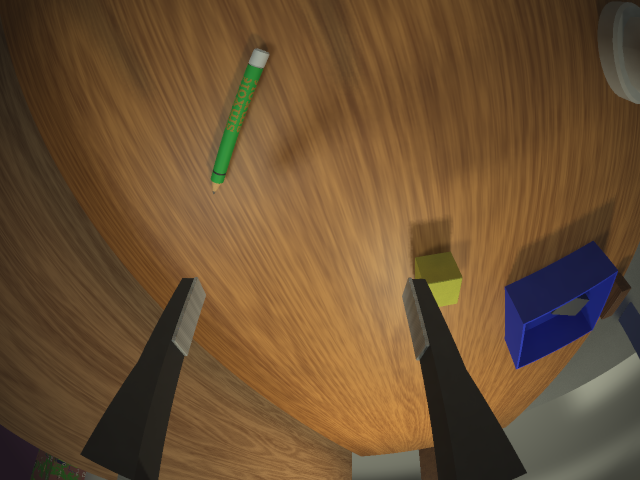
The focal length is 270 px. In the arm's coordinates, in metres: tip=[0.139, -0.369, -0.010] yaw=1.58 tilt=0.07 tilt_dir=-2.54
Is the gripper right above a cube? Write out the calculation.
Cube: at (440, 276)
Spot straight below the gripper: (311, 207)
Error right in the picture ≈ 0.102 m
Error up in the picture ≈ -0.044 m
Picture right, in the arm's axes = (cos(yaw), sin(yaw)) = (cos(1.58), sin(1.58)) = (-0.009, 1.000)
Picture up, in the arm's axes = (-sin(yaw), cos(yaw)) = (-1.000, -0.009)
Move = error right × picture right + error up × picture up = 0.102 × (-0.009, 1.000) + (-0.044) × (-1.000, -0.009) = (0.043, 0.102) m
Target = tip + move = (0.139, -0.369) + (0.043, 0.102) = (0.182, -0.267) m
Length of the move = √(0.043² + 0.102²) = 0.111 m
Lined up (within 0.02 m)? 0.111 ≥ 0.02, so no
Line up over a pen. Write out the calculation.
Pen: at (238, 115)
Spot straight below the gripper: (311, 207)
Error right in the picture ≈ -0.042 m
Error up in the picture ≈ 0.071 m
Picture right, in the arm's axes = (cos(yaw), sin(yaw)) = (cos(1.58), sin(1.58)) = (-0.009, 1.000)
Picture up, in the arm's axes = (-sin(yaw), cos(yaw)) = (-1.000, -0.009)
Move = error right × picture right + error up × picture up = -0.042 × (-0.009, 1.000) + 0.071 × (-1.000, -0.009) = (-0.071, -0.043) m
Target = tip + move = (0.139, -0.369) + (-0.071, -0.043) = (0.068, -0.412) m
Length of the move = √((-0.071)² + (-0.043)²) = 0.083 m
Lined up before moving (within 0.02 m)? 0.083 ≥ 0.02, so no
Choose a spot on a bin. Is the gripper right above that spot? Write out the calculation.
Bin: at (551, 295)
Spot straight below the gripper: (311, 207)
Error right in the picture ≈ 0.239 m
Error up in the picture ≈ -0.068 m
Picture right, in the arm's axes = (cos(yaw), sin(yaw)) = (cos(1.58), sin(1.58)) = (-0.009, 1.000)
Picture up, in the arm's axes = (-sin(yaw), cos(yaw)) = (-1.000, -0.009)
Move = error right × picture right + error up × picture up = 0.239 × (-0.009, 1.000) + (-0.068) × (-1.000, -0.009) = (0.066, 0.240) m
Target = tip + move = (0.139, -0.369) + (0.066, 0.240) = (0.205, -0.129) m
Length of the move = √(0.066² + 0.240²) = 0.249 m
Lined up (within 0.02 m)? 0.249 ≥ 0.02, so no
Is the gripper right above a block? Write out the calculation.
Block: at (615, 296)
Spot straight below the gripper: (311, 207)
Error right in the picture ≈ 0.428 m
Error up in the picture ≈ -0.099 m
Picture right, in the arm's axes = (cos(yaw), sin(yaw)) = (cos(1.58), sin(1.58)) = (-0.009, 1.000)
Picture up, in the arm's axes = (-sin(yaw), cos(yaw)) = (-1.000, -0.009)
Move = error right × picture right + error up × picture up = 0.428 × (-0.009, 1.000) + (-0.099) × (-1.000, -0.009) = (0.095, 0.429) m
Target = tip + move = (0.139, -0.369) + (0.095, 0.429) = (0.234, 0.060) m
Length of the move = √(0.095² + 0.429²) = 0.439 m
Lined up (within 0.02 m)? 0.439 ≥ 0.02, so no
